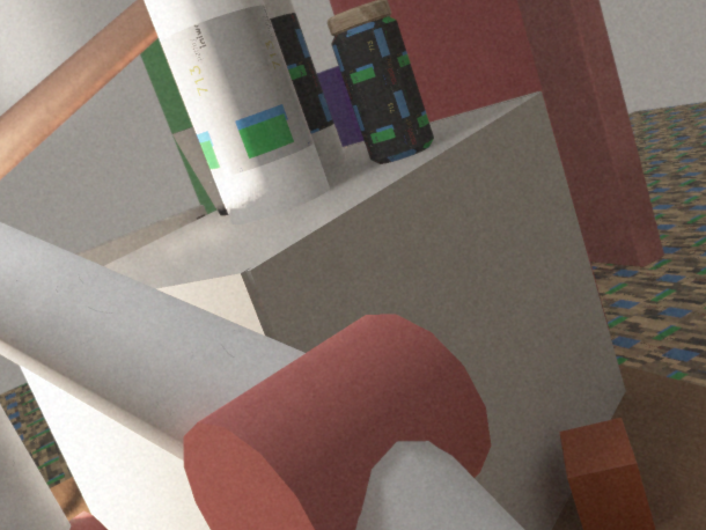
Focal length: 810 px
Measured from the camera, point <480, 263> is 69 centimeters away.
Measured from the camera, the block @ <605, 480> is 67 centimeters away.
Measured from the camera, point <570, 333> is 82 centimeters away.
Measured from the camera, point <198, 311> is 33 centimeters away.
Measured from the camera, the jar @ <380, 82> is 69 centimeters away.
Measured from the camera, point <399, 523> is 24 centimeters away.
